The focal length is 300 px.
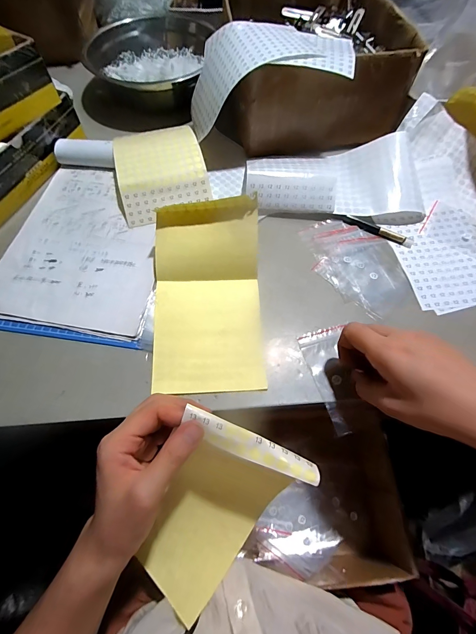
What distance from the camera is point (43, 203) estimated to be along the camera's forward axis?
0.431m

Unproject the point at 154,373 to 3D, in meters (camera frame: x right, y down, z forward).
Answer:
(-0.091, 0.060, 0.328)

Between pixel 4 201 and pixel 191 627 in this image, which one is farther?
pixel 4 201

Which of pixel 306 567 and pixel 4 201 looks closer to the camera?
pixel 306 567

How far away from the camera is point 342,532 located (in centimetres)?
40.5

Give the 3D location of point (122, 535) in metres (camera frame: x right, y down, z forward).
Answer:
(-0.086, 0.162, 0.225)

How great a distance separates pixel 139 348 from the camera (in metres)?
0.341

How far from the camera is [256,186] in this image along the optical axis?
1.376 feet

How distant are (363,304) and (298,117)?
0.304 meters

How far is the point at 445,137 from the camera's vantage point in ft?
1.501

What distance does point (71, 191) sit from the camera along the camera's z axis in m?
0.439

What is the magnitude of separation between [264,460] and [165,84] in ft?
1.908

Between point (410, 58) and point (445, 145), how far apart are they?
12.8 centimetres

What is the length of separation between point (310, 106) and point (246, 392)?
0.421 meters

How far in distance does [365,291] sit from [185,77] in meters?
0.466

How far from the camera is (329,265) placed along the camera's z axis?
0.403 m

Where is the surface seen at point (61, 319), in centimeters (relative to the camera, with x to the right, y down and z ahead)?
(-21.1, 0.2, 35.4)

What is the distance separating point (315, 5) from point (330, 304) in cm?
60.3

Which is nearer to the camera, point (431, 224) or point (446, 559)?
point (431, 224)

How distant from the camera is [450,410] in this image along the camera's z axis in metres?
0.237

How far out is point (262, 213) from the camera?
434 mm

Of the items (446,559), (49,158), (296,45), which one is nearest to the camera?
(296,45)

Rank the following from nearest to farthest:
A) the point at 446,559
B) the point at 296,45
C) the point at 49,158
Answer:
the point at 296,45, the point at 49,158, the point at 446,559
